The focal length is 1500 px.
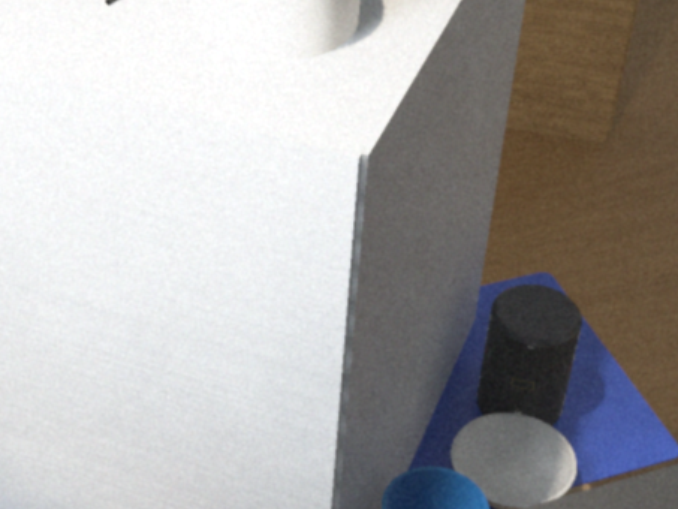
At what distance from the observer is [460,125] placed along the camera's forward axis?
1025 millimetres

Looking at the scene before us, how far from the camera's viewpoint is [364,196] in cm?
80.8

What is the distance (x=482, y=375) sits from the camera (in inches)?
49.24

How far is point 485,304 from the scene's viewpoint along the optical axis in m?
1.379

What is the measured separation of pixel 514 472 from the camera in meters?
1.220

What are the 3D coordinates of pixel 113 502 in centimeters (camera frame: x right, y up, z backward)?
(-16.0, -17.5, -105.3)

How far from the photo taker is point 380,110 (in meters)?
0.821

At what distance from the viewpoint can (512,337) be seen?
1192 millimetres

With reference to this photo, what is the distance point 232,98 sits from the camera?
82.3 centimetres

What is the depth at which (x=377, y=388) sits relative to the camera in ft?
3.269
